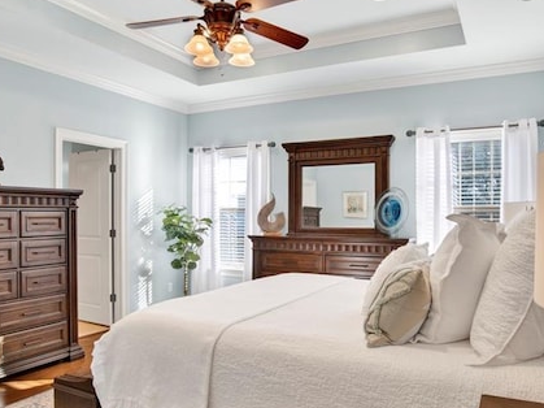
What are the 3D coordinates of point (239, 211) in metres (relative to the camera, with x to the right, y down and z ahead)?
(-0.41, 0.09, 5.74)

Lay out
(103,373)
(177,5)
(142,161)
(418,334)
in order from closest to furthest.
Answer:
(418,334)
(103,373)
(177,5)
(142,161)

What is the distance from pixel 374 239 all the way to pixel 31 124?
3.40 m

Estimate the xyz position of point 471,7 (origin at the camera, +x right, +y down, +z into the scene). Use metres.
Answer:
(1.38, -1.36, 3.19)

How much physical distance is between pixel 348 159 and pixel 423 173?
81cm

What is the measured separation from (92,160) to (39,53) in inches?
61.6

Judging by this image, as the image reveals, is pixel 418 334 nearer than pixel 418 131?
Yes

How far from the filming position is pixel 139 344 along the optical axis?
6.76ft

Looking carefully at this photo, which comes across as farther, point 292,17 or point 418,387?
point 292,17

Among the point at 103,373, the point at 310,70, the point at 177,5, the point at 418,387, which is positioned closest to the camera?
the point at 418,387

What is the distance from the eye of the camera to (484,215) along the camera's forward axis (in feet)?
14.6

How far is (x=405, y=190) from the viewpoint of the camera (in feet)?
15.5

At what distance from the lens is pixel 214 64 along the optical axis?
311cm

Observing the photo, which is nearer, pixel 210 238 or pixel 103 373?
pixel 103 373

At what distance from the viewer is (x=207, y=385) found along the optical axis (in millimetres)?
1844

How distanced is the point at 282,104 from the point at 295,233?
1543 mm

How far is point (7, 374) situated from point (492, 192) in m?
4.49

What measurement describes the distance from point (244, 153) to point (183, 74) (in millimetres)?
1239

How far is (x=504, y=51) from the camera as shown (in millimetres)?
4010

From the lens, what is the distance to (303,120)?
535 centimetres

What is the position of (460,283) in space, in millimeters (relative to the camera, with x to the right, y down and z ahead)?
(710, 302, 1716)

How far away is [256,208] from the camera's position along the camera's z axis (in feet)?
18.1

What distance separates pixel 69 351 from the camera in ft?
13.2
